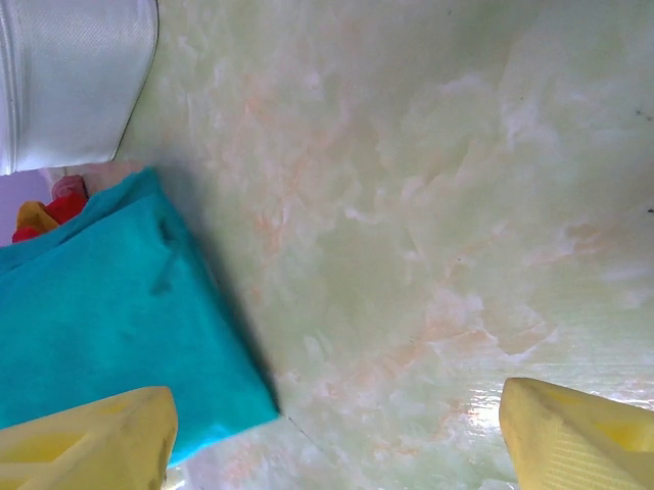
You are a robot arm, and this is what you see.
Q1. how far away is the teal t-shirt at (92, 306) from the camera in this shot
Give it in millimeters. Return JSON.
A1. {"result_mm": 261}

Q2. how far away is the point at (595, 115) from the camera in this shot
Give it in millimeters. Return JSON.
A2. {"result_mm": 108}

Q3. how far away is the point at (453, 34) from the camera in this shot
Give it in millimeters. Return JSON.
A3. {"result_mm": 130}

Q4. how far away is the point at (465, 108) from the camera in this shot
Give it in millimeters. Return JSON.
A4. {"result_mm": 133}

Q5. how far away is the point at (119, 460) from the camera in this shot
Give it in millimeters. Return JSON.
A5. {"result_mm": 72}

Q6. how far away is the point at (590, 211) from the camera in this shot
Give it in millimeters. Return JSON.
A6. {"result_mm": 114}

